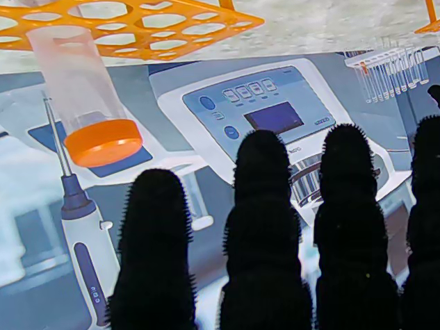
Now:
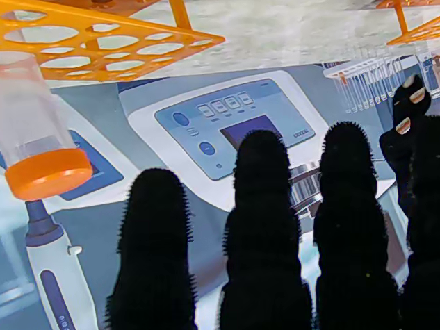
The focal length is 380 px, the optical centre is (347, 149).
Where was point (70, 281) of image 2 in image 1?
[101, 254]
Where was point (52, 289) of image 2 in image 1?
[84, 261]
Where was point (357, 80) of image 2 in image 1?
[378, 70]
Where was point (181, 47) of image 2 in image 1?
[223, 28]
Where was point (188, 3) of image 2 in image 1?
out of view
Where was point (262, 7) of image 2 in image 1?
out of view
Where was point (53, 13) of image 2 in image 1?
out of view
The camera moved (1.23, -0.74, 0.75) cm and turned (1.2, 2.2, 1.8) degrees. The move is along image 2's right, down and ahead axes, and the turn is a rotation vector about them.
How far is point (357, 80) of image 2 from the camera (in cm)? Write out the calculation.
In image 1: (378, 70)
Lens distortion: small
With the camera's turn undone = (378, 70) rotated by (-1.2, -2.2, -1.8) degrees = (361, 78)
Disparity in x = 361 - 357 = 4 px, too small to triangulate
Depth ≈ 116.5 cm
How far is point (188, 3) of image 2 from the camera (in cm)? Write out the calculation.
In image 1: out of view, so can't triangulate
Depth ≈ 32.0 cm
